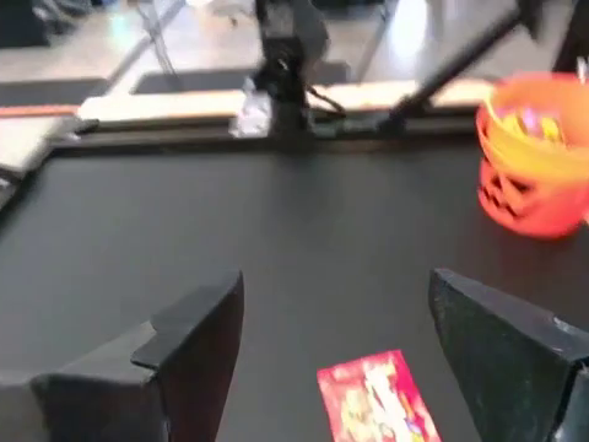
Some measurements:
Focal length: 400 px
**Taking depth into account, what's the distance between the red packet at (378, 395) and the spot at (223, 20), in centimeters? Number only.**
419.4

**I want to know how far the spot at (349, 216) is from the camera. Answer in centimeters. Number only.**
46.4

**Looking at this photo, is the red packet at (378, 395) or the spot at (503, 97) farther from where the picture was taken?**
spot at (503, 97)

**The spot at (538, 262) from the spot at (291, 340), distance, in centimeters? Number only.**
26.0

